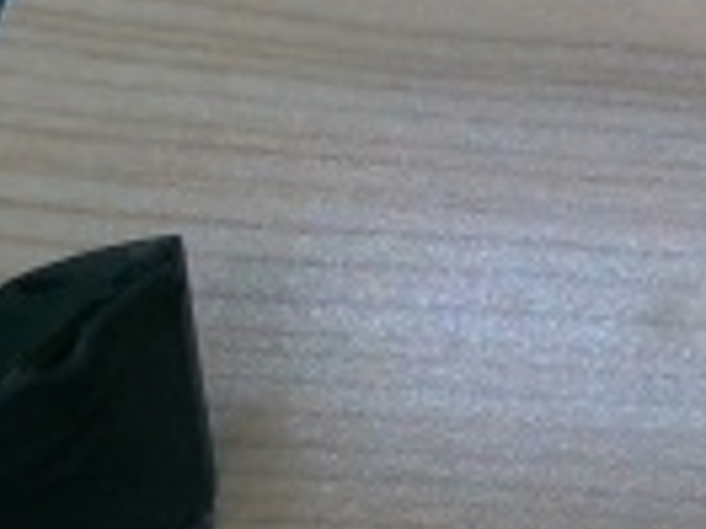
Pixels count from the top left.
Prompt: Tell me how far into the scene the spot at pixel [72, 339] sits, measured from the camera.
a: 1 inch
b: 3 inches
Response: b

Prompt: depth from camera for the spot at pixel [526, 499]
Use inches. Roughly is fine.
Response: 4 inches

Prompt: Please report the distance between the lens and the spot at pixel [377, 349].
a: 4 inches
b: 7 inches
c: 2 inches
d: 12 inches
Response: a

